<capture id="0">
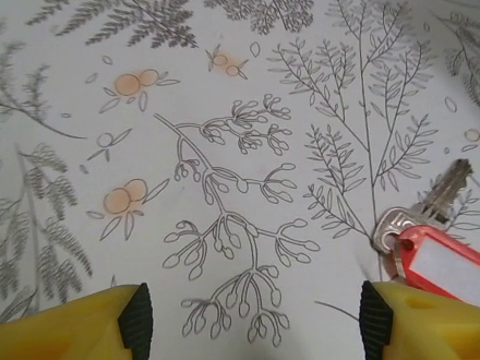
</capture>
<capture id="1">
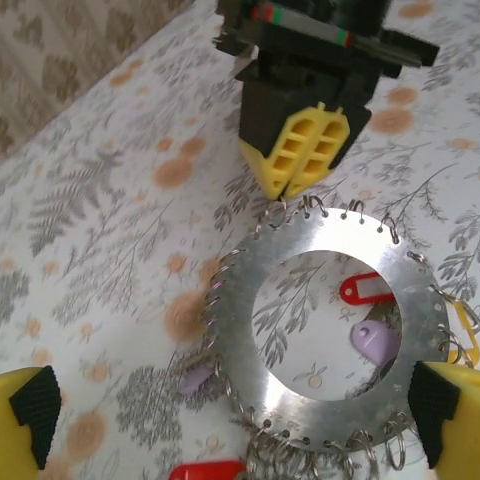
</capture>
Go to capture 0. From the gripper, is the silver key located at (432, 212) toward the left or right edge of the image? right
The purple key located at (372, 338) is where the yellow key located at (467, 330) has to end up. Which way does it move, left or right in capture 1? left
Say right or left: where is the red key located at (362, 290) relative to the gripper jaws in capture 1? right
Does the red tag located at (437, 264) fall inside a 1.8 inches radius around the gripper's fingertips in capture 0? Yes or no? no
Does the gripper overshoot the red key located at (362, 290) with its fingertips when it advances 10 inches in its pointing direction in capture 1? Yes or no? yes
